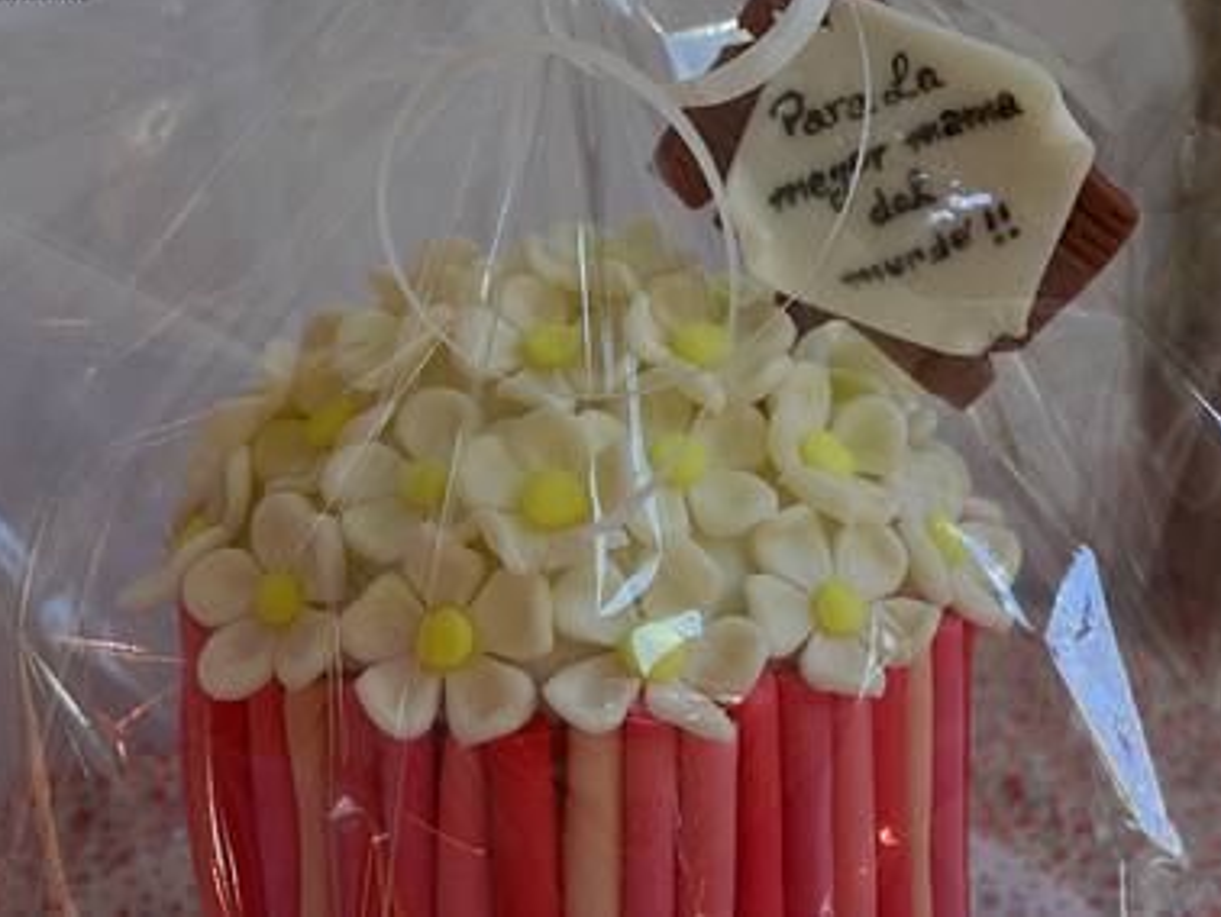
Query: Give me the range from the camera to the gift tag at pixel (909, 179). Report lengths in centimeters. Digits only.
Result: 29.7
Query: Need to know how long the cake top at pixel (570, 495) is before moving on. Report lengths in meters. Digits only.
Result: 0.150
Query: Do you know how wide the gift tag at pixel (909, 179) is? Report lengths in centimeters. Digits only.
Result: 5.9
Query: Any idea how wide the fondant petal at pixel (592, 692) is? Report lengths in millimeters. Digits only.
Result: 15
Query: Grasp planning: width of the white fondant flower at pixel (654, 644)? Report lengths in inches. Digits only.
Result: 1.4
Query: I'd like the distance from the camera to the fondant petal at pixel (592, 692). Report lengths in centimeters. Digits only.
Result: 27.3
